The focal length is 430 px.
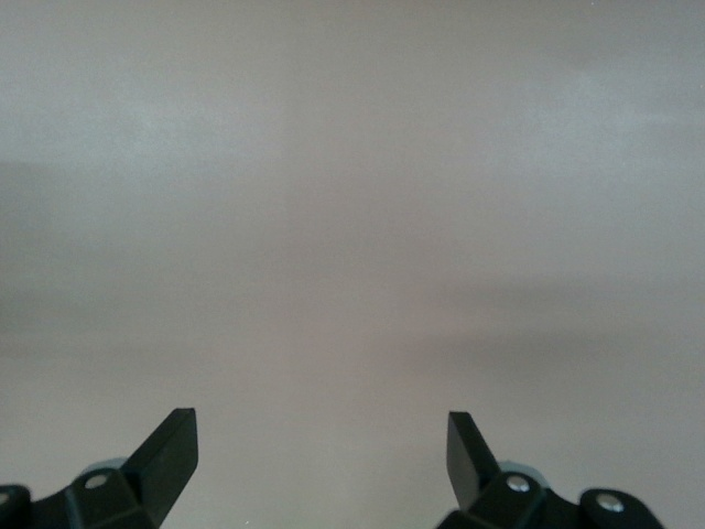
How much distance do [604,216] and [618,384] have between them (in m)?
0.223

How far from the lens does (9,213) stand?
518mm

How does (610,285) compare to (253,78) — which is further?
(610,285)

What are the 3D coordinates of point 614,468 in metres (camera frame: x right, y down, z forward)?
(0.351, 0.275, 0.572)

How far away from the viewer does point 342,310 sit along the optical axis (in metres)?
0.541

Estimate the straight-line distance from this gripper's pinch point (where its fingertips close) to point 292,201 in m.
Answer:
0.390

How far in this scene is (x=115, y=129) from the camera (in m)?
0.506

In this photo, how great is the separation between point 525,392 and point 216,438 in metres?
0.414

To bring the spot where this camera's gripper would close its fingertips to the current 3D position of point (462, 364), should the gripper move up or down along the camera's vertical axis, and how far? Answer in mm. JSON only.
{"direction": "down", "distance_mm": 68}

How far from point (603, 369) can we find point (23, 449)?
772 mm

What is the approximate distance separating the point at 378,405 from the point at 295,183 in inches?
11.97

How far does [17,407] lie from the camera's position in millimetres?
552

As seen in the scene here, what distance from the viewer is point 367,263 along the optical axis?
0.534 m

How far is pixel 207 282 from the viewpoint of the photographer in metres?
0.533

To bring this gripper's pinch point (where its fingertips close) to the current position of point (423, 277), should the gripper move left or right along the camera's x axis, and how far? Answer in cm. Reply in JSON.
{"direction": "right", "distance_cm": 9.7}

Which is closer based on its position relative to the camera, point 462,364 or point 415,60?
point 415,60

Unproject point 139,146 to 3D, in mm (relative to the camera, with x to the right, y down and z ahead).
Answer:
(-260, -144, 509)

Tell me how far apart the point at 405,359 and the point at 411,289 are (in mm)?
93

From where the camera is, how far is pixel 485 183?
523 millimetres

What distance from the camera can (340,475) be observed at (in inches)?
22.57

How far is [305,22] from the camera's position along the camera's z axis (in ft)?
1.620

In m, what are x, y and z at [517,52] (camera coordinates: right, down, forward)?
(0.193, -0.254, 0.503)

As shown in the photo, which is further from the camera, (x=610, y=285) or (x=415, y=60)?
(x=610, y=285)

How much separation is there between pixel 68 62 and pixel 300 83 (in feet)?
0.890

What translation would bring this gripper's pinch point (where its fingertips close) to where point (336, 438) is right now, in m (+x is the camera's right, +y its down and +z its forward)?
(-0.014, 0.169, 0.402)
